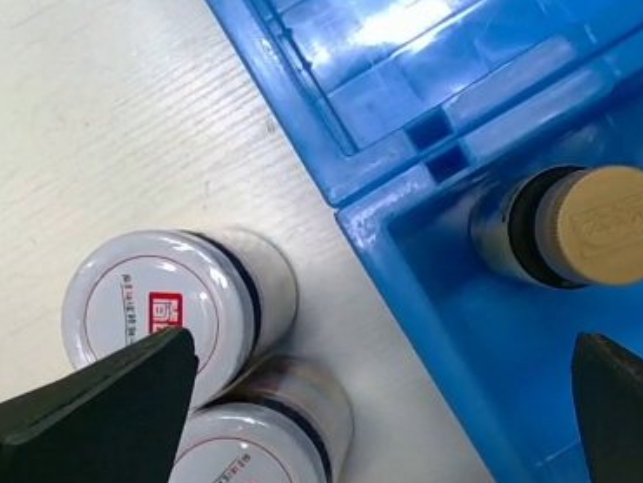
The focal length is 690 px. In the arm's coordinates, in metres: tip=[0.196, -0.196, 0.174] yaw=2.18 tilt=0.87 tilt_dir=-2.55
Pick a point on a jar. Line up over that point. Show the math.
Jar: pixel (226, 285)
Where the gripper would land: (383, 325)
Offset right in the image ≈ -0.051 m
Offset up in the image ≈ 0.011 m
Image right, in the arm's axes = (cos(yaw), sin(yaw)) = (cos(2.18), sin(2.18)) = (-0.572, 0.820)
Image up, in the arm's axes = (-sin(yaw), cos(yaw)) = (-0.820, -0.572)
Move = offset right * image right + offset up * image up = -0.051 * (-0.572, 0.820) + 0.011 * (-0.820, -0.572) = (0.020, -0.048) m
Target = tip + move = (0.196, -0.196) + (0.020, -0.048) = (0.216, -0.244) m
Distance to move = sqrt(0.020^2 + (-0.048)^2) = 0.052 m
Lined up already (within 0.02 m)? 0.052 >= 0.02, so no
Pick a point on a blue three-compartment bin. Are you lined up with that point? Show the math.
Blue three-compartment bin: pixel (454, 19)
Where the gripper would land: (383, 325)
Offset right in the image ≈ 0.029 m
Offset up in the image ≈ 0.126 m
Image right, in the arm's axes = (cos(yaw), sin(yaw)) = (cos(2.18), sin(2.18)) = (-0.572, 0.820)
Image up, in the arm's axes = (-sin(yaw), cos(yaw)) = (-0.820, -0.572)
Move = offset right * image right + offset up * image up = 0.029 * (-0.572, 0.820) + 0.126 * (-0.820, -0.572) = (-0.120, -0.048) m
Target = tip + move = (0.196, -0.196) + (-0.120, -0.048) = (0.076, -0.244) m
Distance to move = sqrt((-0.120)^2 + (-0.048)^2) = 0.129 m
Lined up (within 0.02 m)? 0.129 >= 0.02, so no
